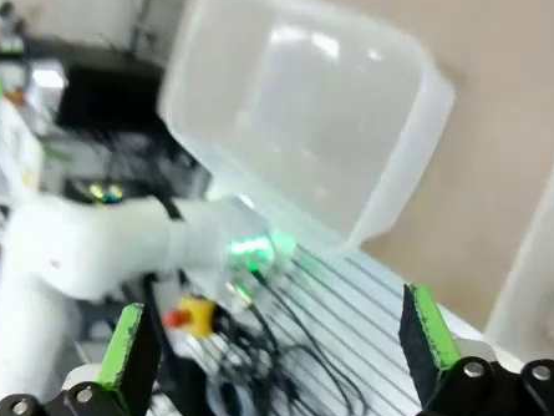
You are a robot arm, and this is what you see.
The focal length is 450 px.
Between pixel (399, 193) and pixel (193, 397), the object deeper in the scene is pixel (193, 397).
Between pixel (489, 410) and pixel (80, 101), the object deeper in the scene is pixel (80, 101).
Between pixel (193, 3) and pixel (447, 193), the object deeper in the scene is pixel (193, 3).
The straight-line distance between pixel (158, 217) and pixel (80, 101) is 1093 millimeters.
The depth at pixel (158, 217) is 634 millimeters.
The direct distance between pixel (447, 193) and pixel (193, 3) works out to 524 millimeters.
